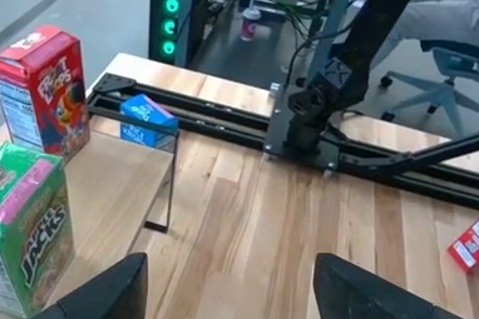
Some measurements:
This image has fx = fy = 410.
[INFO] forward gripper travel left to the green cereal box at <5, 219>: 11.9cm
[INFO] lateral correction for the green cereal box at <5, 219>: 12.3cm left
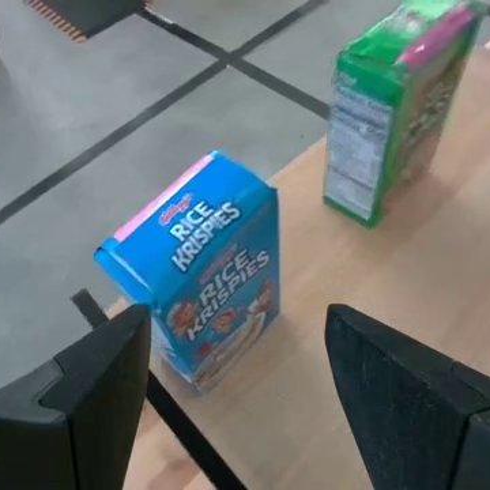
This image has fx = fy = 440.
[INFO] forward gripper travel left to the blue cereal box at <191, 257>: 6.1cm
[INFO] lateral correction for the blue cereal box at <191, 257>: 1.5cm left
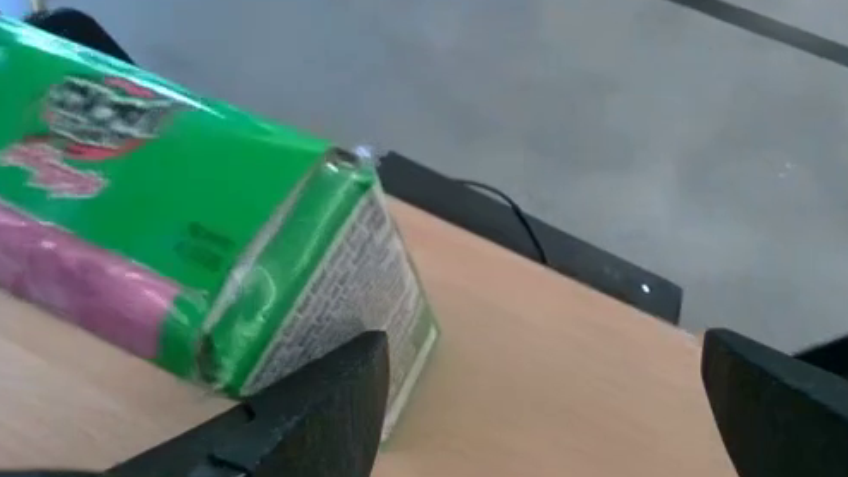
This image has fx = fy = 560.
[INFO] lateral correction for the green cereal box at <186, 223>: 5.3cm left
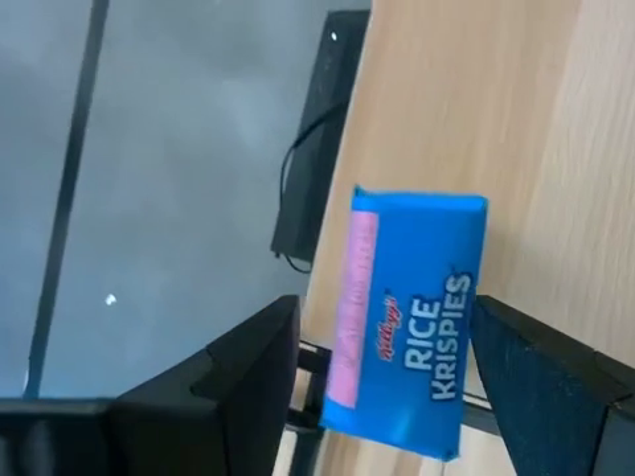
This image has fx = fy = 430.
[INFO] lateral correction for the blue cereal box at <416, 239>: 0.6cm right
